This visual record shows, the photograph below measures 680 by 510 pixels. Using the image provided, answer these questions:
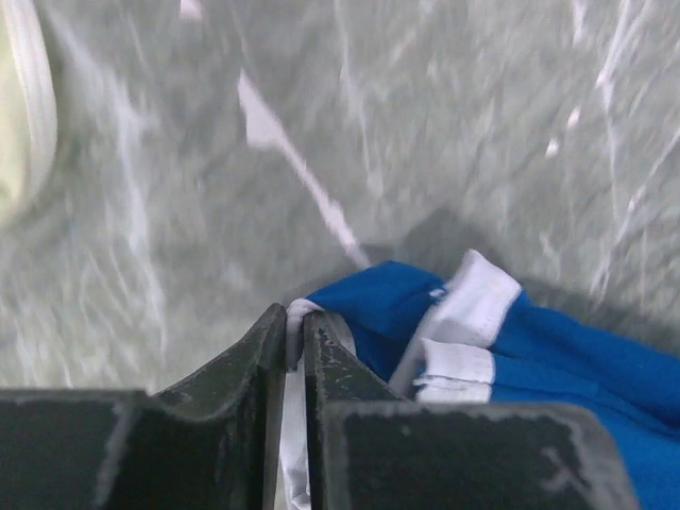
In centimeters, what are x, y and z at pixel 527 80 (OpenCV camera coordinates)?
(5.6, -5.3, 14.1)

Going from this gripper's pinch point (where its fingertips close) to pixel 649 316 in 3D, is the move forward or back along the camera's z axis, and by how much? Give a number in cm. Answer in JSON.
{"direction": "forward", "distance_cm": 2.2}

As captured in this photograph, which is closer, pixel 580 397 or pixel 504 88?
pixel 504 88

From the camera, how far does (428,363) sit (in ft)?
0.451

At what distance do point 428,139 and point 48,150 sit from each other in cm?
11.0

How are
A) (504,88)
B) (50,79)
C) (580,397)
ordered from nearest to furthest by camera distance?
(50,79), (504,88), (580,397)

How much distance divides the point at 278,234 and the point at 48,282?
0.247 ft

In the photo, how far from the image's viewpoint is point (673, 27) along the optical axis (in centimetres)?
14.2

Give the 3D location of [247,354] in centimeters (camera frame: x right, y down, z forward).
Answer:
(-2.0, 2.1, 9.7)

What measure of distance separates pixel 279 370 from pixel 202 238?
48 millimetres

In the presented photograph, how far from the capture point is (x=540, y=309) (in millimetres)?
160

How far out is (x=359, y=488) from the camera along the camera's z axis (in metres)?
0.031

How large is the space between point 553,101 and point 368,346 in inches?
3.76

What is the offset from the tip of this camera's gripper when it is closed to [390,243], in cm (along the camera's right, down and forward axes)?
(3.1, -2.2, 0.2)

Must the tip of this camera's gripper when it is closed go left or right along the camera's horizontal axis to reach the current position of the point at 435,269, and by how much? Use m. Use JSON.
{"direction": "right", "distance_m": 0.046}

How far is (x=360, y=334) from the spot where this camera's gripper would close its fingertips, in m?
0.022

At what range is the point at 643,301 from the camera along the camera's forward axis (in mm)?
168

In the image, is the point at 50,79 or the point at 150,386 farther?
the point at 150,386

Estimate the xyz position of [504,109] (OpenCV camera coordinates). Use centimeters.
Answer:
(5.0, -4.4, 14.3)

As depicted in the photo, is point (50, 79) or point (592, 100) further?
point (592, 100)

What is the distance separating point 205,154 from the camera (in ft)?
0.445

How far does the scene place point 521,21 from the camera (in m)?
0.136

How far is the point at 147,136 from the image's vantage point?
0.434ft

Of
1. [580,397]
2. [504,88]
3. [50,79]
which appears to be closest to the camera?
[50,79]

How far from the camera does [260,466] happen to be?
3.51 inches

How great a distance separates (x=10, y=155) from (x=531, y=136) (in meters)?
0.153
